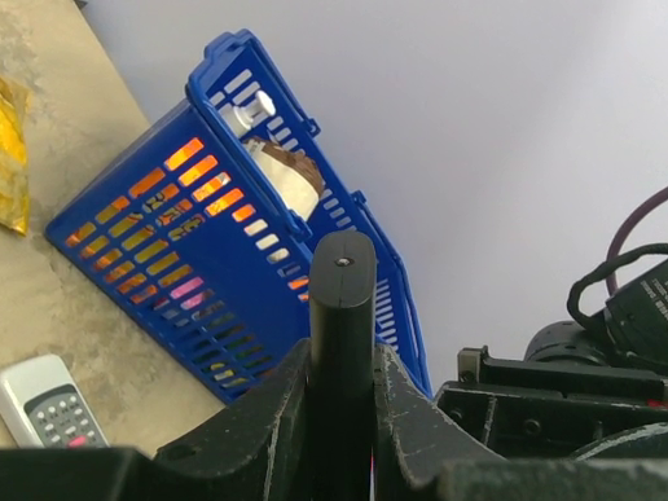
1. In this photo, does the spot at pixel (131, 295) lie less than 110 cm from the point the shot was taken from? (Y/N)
Y
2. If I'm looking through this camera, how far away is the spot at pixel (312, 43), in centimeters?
72.4 cm
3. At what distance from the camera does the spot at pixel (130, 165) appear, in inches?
16.5 in
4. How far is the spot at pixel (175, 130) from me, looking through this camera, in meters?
0.395 m
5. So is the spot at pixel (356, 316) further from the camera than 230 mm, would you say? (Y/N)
N
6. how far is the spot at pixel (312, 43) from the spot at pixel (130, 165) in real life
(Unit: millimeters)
402 mm
